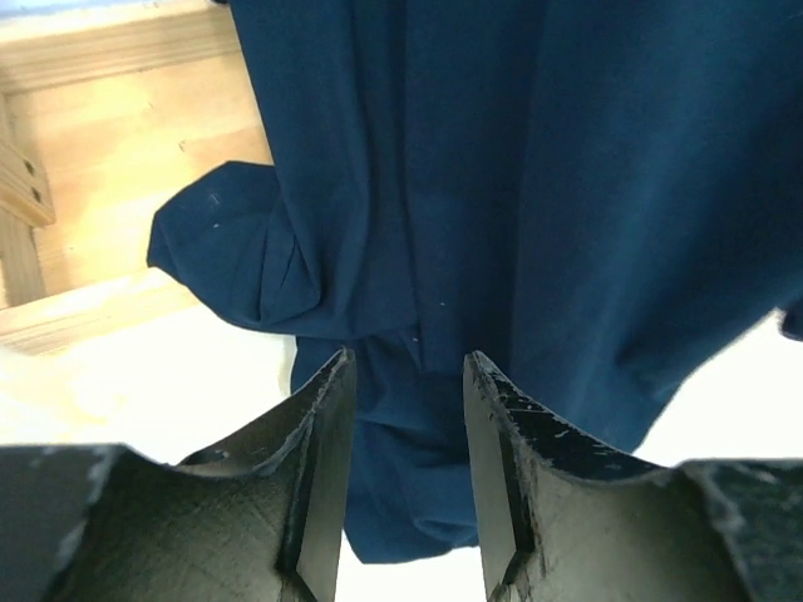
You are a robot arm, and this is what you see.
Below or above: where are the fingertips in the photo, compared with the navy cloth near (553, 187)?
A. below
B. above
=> A
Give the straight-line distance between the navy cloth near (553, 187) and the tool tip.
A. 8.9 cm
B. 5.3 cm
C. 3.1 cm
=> A
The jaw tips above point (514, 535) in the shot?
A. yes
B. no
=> A
